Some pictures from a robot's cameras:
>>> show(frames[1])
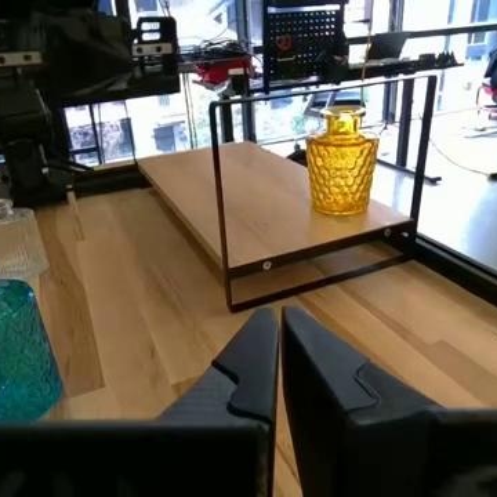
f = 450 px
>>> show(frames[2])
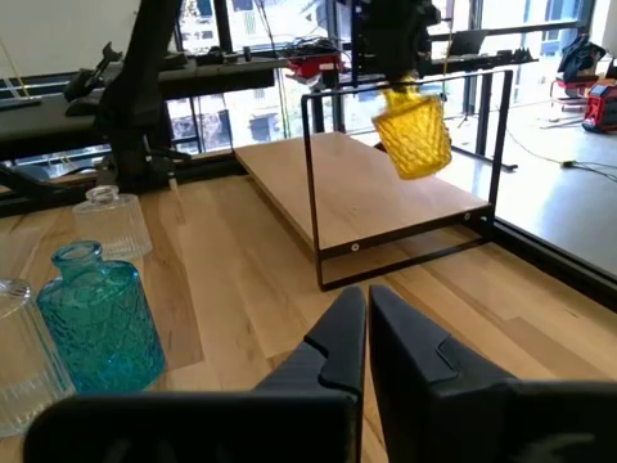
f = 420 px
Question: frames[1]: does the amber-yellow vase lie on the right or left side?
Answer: Right.

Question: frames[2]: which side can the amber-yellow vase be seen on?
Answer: Right.

